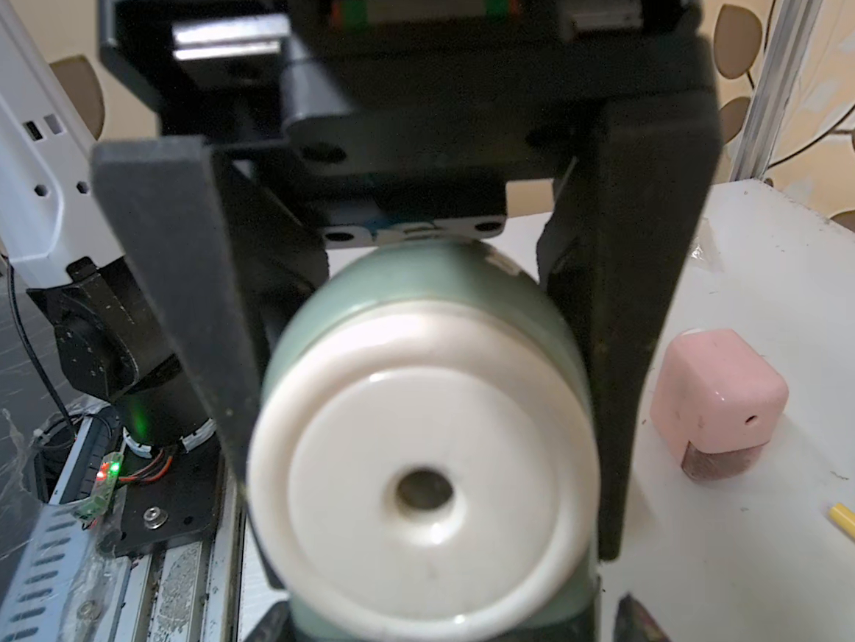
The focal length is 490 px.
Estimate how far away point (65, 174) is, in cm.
26.1
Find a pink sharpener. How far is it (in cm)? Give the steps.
Pixel: (718, 403)
Edges: (669, 448), (758, 354)
Size in the image = √((758 − 669)² + (448 − 354)²) = 129 px
Physical size ≈ 8.4 cm
Distance from the camera = focal length × physical size ÷ size in the image = 490 × 8.4 ÷ 129 = 31.9 cm
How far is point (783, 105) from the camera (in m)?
0.69
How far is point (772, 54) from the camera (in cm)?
68.0
